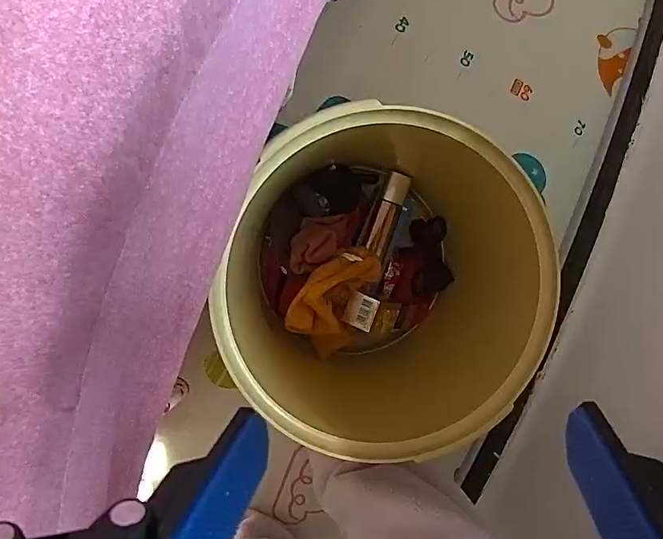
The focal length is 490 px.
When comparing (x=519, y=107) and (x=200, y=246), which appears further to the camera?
(x=519, y=107)

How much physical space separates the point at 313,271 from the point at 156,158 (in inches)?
14.21

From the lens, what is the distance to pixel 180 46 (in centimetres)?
14.7

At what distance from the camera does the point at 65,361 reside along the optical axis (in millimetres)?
162

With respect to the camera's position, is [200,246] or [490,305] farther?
[490,305]

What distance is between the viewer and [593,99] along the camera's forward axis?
2.120 ft

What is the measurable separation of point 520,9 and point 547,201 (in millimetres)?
298

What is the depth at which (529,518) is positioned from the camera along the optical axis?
0.534m

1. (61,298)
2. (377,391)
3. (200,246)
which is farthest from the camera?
(377,391)

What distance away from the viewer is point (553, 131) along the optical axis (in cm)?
64.7

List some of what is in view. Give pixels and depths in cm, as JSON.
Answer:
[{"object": "rust-pink knitted cloth", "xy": [313, 250], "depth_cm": 52.4}, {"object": "barcode tag", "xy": [361, 311], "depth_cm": 51.3}, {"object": "round cream-yellow plastic waste bin", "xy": [480, 393], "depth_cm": 41.7}, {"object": "gold tube", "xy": [386, 212], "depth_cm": 56.7}]

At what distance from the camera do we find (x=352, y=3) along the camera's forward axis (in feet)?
1.976

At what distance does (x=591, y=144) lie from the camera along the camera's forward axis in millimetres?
654

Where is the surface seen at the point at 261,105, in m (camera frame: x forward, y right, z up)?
(0.271, -0.042, 0.093)

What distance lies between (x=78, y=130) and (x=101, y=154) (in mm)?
11

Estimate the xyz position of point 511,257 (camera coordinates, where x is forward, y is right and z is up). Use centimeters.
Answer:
(44.8, 17.0, 1.3)

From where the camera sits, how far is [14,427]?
14.2 centimetres

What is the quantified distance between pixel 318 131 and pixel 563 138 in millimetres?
463
